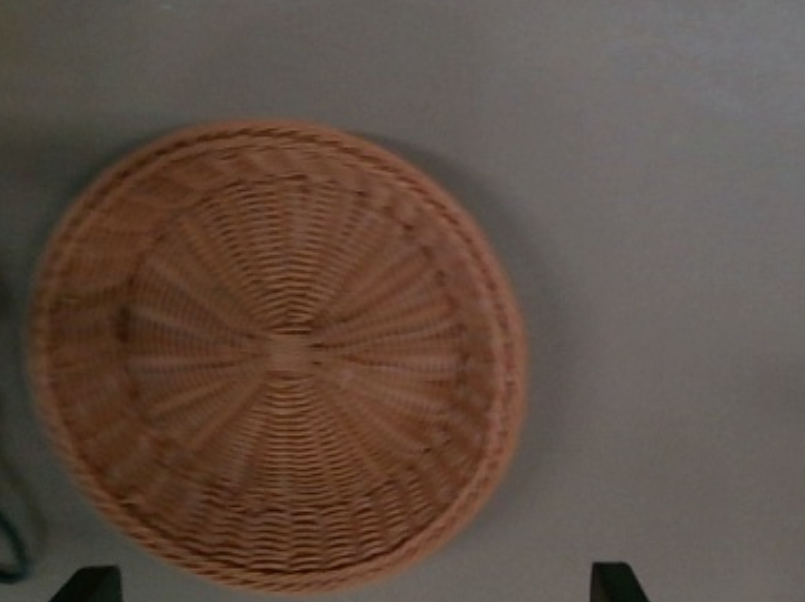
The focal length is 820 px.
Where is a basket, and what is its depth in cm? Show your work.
Location: (281, 344)
Edge pixels: (30, 357), (523, 357)
Size in pixels = 523 − 30 = 493 px
Physical size ≈ 29.0 cm
Distance = focal length × physical size / size in pixels = 820 × 29.0 / 493 = 48.2 cm
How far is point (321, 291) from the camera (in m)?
0.507
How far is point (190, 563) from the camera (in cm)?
50.5
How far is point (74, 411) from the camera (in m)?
0.496
